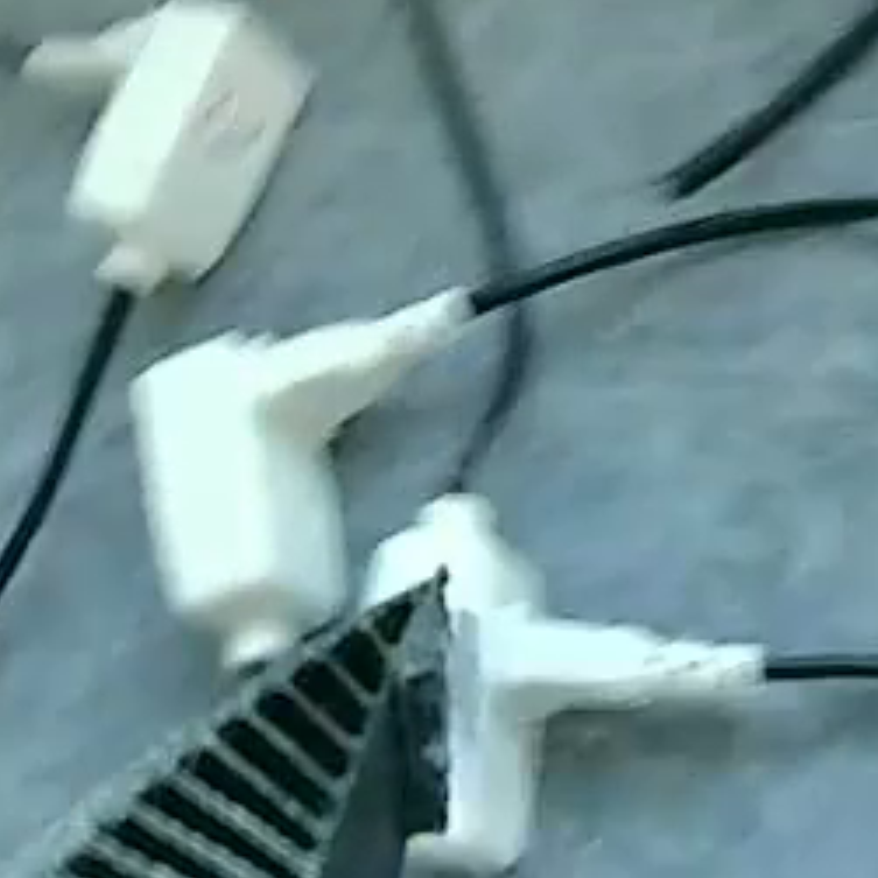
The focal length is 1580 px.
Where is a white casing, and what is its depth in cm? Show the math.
Pixel: (187, 138)
Opposite edges: (105, 280), (234, 5)
Span in the image = √((234 - 105)² + (280 - 5)²) = 304 px
Actual span ≈ 6.1 cm
Distance from the camera = focal length · actual span / span in the image = 1580 · 6.1 / 304 = 31.7 cm
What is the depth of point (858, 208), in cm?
26.9
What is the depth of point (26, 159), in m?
0.364
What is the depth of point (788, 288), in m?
0.271
